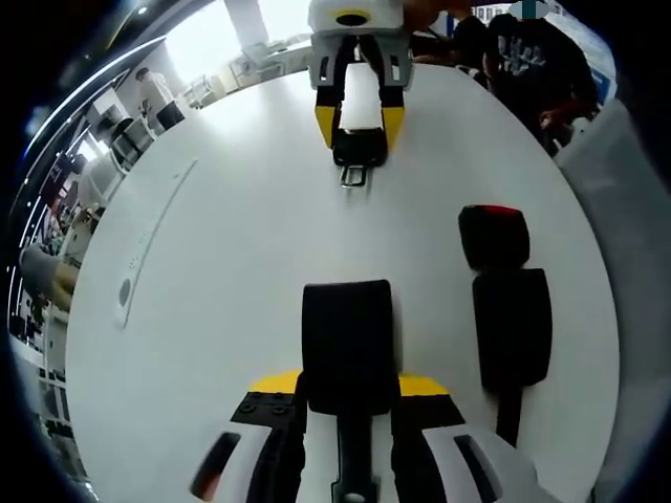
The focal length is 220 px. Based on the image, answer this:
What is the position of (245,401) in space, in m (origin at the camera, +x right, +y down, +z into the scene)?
(-0.039, 0.053, 0.069)

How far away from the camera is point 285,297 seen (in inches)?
5.98

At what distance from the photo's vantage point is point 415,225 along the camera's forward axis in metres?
0.162

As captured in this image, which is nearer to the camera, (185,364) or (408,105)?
(185,364)

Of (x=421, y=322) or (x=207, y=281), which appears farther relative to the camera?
(x=207, y=281)

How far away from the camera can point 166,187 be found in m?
0.267

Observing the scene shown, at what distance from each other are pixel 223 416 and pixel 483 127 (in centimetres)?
42.4

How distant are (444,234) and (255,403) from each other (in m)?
0.160

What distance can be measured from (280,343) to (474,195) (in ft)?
0.651

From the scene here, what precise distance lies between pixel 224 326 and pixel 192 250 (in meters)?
0.097

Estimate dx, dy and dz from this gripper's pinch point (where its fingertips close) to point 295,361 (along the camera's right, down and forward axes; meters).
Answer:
(-0.036, 0.002, 0.016)

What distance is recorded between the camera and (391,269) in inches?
5.89

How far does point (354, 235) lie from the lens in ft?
0.543

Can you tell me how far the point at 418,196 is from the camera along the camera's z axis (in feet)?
0.571

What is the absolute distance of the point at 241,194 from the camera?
0.208 m

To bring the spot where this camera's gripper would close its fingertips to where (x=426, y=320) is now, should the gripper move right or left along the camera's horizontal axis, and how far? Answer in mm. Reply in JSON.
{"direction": "right", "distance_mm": 48}

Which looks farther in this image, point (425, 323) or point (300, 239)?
point (300, 239)

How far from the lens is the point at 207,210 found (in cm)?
20.9

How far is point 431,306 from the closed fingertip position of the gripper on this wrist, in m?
0.064

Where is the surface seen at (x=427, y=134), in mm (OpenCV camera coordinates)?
(95, -154, 213)

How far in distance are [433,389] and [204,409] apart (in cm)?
16.4

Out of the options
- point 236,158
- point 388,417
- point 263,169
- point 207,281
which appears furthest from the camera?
point 236,158

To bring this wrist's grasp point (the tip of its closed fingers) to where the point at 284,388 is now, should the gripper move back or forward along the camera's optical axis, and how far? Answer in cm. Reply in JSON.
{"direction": "back", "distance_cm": 3.2}

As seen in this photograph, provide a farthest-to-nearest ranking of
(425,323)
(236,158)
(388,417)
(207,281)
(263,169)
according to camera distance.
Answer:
1. (236,158)
2. (263,169)
3. (207,281)
4. (425,323)
5. (388,417)

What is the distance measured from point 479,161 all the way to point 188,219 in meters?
0.335

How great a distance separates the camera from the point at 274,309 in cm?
14.9

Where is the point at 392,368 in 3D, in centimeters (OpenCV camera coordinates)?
(2.3, 4.9, 9.7)
